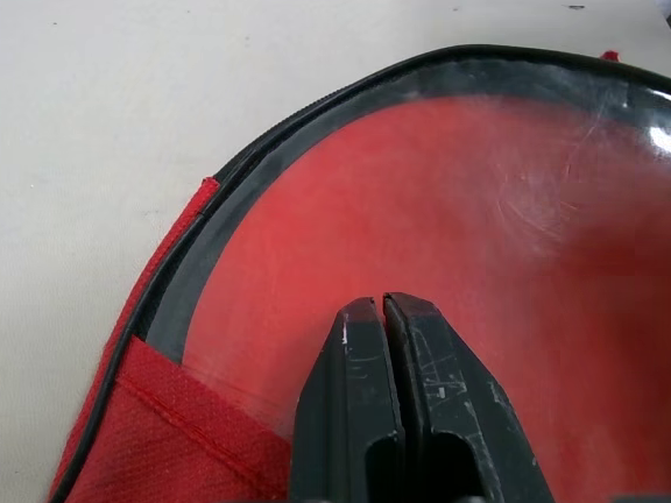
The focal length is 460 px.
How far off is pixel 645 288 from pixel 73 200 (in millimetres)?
155

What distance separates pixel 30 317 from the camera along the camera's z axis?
10.8cm

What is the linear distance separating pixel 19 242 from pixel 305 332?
0.08m

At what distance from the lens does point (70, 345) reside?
4.07 inches

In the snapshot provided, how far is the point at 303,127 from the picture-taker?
13.5cm

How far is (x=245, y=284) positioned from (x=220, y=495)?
45 millimetres

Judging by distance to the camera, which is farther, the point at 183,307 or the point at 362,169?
the point at 362,169

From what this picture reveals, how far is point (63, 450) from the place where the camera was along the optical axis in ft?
0.29

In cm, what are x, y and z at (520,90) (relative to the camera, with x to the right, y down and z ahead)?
(6.1, -5.3, 15.1)

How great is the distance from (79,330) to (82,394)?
0.02 m

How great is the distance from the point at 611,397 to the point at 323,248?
74mm

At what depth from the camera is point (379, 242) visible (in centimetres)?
11.9

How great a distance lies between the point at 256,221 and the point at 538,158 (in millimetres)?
88

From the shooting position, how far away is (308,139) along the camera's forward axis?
134 mm

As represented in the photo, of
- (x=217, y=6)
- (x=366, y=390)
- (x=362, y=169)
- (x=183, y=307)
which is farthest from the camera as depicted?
(x=217, y=6)

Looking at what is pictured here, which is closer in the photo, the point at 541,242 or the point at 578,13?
the point at 541,242

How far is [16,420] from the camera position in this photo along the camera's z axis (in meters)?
0.09

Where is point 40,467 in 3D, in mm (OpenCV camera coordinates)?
(-58, 42, 88)

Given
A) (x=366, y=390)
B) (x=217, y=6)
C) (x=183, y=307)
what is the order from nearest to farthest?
(x=366, y=390)
(x=183, y=307)
(x=217, y=6)

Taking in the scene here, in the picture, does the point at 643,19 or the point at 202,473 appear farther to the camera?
the point at 643,19

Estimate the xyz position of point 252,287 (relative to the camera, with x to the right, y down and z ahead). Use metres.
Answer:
(-0.019, 0.008, 0.107)

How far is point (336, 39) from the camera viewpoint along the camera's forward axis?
0.18 meters

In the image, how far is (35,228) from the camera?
0.402ft
